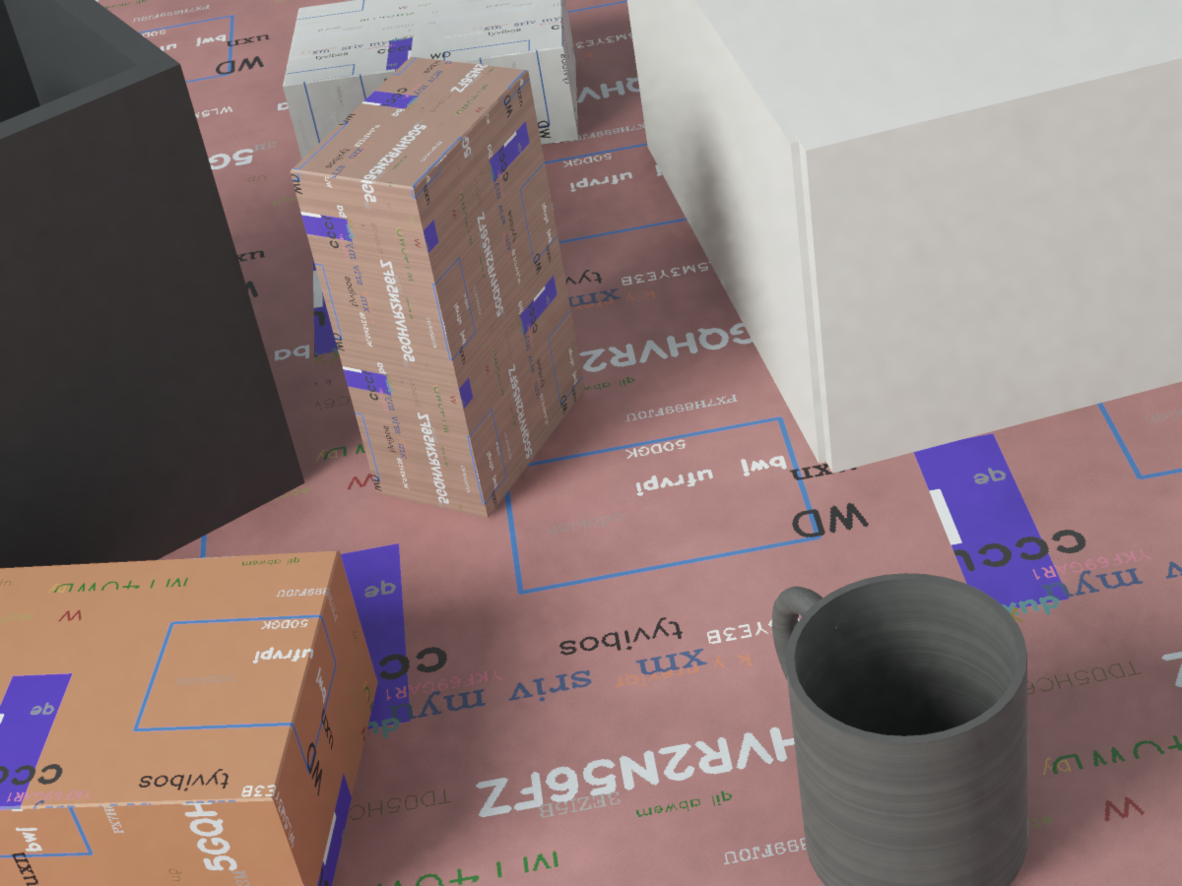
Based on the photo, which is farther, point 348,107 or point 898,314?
point 348,107

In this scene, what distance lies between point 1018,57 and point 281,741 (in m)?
0.406

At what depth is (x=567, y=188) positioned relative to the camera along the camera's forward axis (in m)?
1.110

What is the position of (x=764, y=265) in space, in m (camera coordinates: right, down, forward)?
(0.078, -0.080, 0.900)

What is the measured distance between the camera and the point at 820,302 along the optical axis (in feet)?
2.725

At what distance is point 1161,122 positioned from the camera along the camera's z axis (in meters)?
0.817

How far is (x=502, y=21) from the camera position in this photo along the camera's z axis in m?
1.148

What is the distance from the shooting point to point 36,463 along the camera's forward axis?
846 mm

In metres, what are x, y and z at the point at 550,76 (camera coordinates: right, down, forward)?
(-0.023, -0.207, 1.124)

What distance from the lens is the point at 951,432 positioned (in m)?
0.889

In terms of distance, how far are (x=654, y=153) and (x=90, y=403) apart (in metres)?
0.393

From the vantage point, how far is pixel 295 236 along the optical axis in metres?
1.110

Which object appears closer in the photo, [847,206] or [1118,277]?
[847,206]

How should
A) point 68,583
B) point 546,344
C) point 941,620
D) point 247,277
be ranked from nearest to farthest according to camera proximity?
point 941,620 < point 68,583 < point 546,344 < point 247,277

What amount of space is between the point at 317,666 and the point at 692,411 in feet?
0.872

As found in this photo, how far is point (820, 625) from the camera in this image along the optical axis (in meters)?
0.694

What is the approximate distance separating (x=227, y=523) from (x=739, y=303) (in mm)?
270
